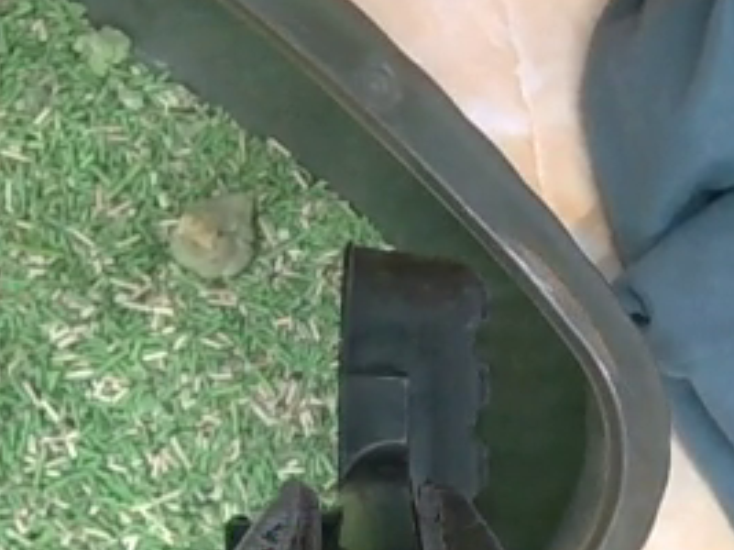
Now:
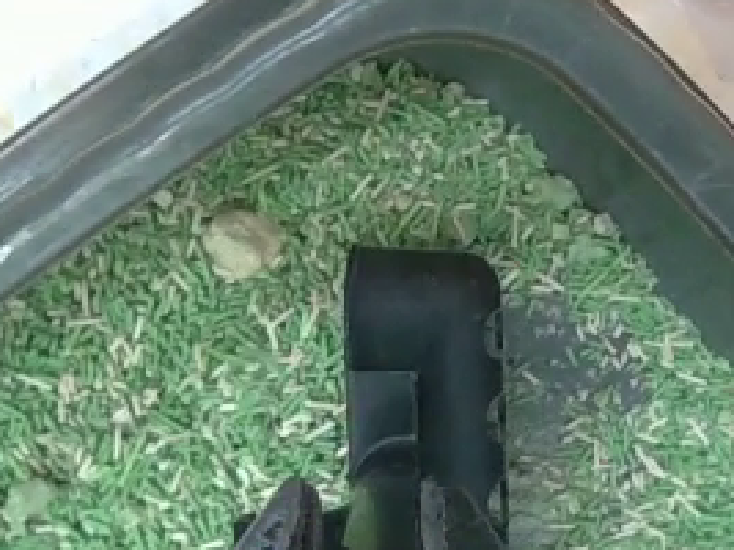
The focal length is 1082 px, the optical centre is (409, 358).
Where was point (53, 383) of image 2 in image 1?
out of view
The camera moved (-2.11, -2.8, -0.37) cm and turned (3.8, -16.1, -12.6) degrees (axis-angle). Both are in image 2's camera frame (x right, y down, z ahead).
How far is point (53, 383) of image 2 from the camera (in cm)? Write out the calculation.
Match in image 1: out of view, so can't triangulate
Estimated depth ≈ 26.5 cm
